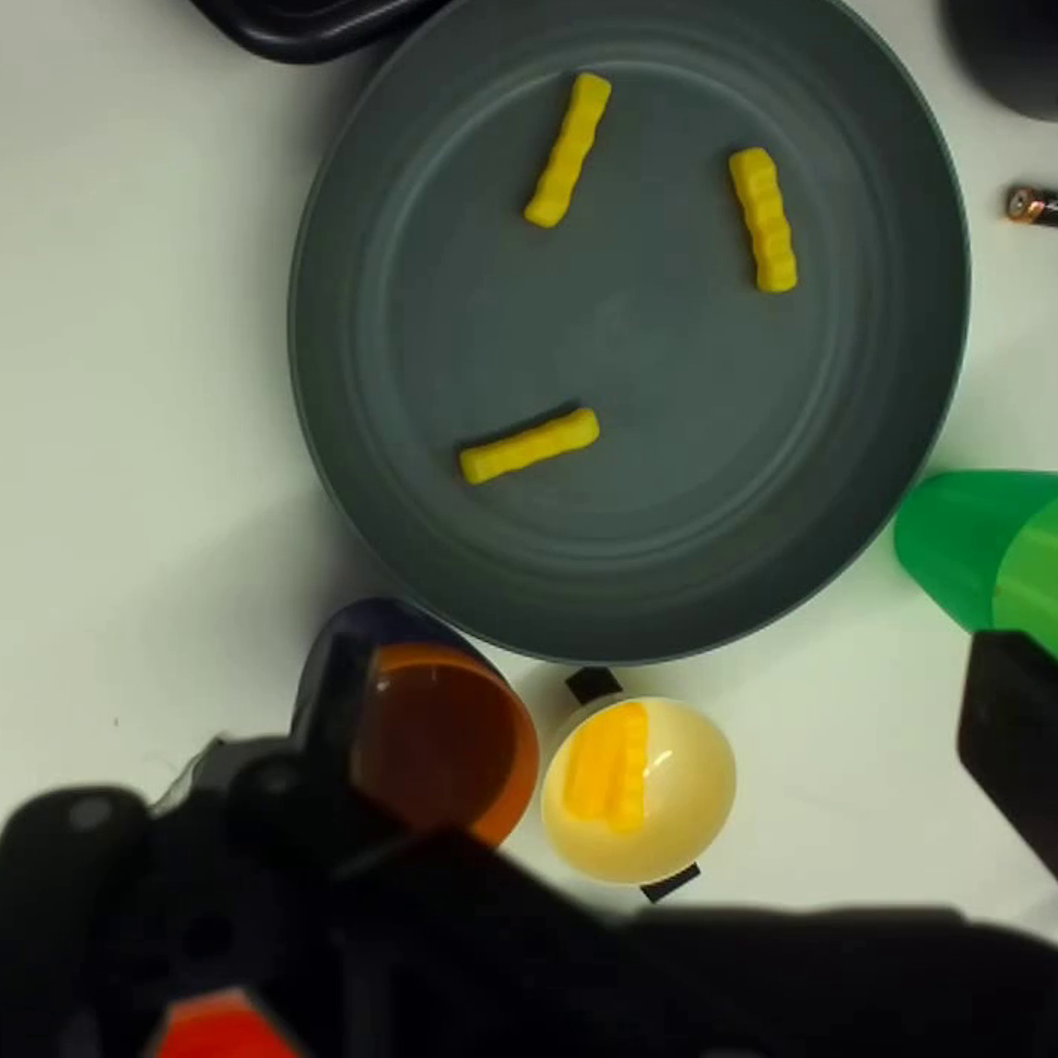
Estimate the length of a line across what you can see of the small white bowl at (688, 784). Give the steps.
True size ≈ 8.0 cm
Edges: (603, 882), (664, 699)
Size in pixels = √((664 − 603)² + (882 − 699)²) = 193 px
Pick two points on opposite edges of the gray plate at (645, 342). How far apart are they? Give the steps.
True size ≈ 25.1 cm
Edges: (287, 329), (966, 329)
Size in pixels = 966 − 287 = 679 px
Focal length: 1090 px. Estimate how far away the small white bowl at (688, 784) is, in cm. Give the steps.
Depth = focal length × true size / size in pixels = 1090 × 8.0 / 193 = 45.2 cm
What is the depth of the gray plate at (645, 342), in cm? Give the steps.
Depth = focal length × true size / size in pixels = 1090 × 25.1 / 679 = 40.3 cm
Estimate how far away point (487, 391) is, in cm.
40.6
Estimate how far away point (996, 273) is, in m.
0.44
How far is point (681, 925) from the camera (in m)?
0.10
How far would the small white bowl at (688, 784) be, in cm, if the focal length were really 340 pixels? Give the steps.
Depth = focal length × true size / size in pixels = 340 × 8.0 / 193 = 14.1 cm
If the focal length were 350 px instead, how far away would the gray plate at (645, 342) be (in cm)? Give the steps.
Depth = focal length × true size / size in pixels = 350 × 25.1 / 679 = 12.9 cm
